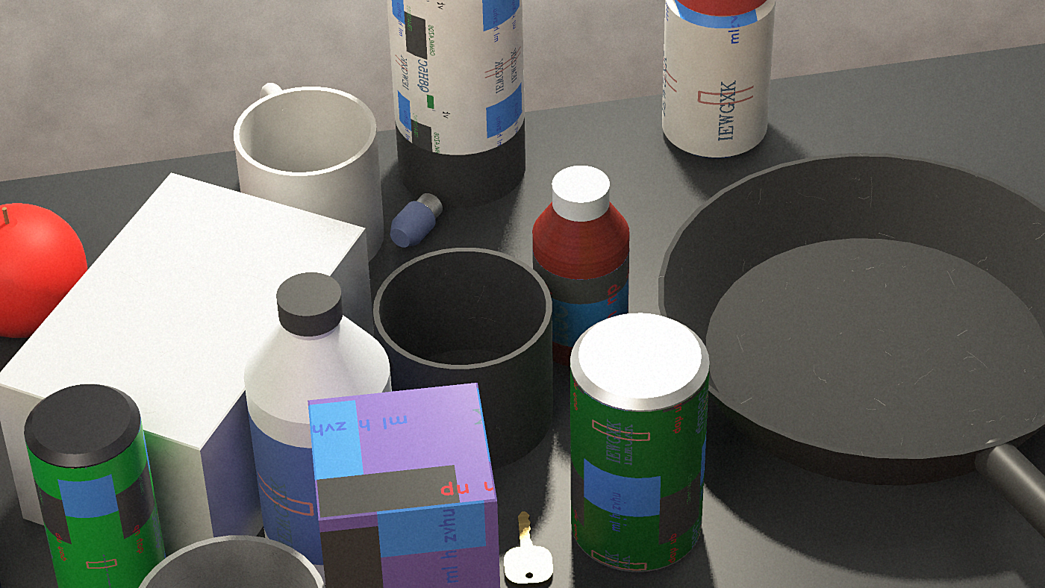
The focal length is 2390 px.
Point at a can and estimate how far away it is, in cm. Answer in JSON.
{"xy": [637, 441], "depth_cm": 112.5}
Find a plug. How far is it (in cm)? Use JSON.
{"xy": [416, 220], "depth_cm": 136.6}
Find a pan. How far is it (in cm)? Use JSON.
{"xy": [872, 318], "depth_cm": 132.0}
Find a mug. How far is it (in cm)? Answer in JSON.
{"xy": [474, 328], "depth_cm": 129.7}
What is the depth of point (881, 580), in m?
1.19
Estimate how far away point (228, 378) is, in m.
1.16
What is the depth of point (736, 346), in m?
1.31
